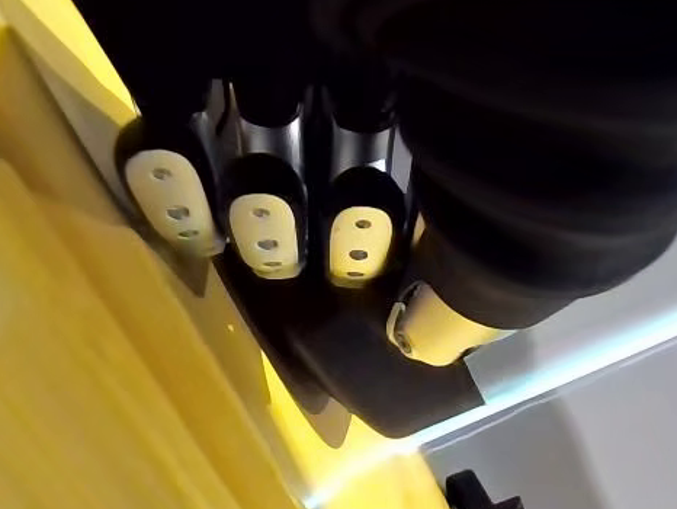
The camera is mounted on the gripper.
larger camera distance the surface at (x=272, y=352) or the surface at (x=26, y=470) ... The surface at (x=272, y=352)
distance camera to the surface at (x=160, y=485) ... 8 centimetres
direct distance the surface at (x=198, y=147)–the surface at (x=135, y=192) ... 2 centimetres
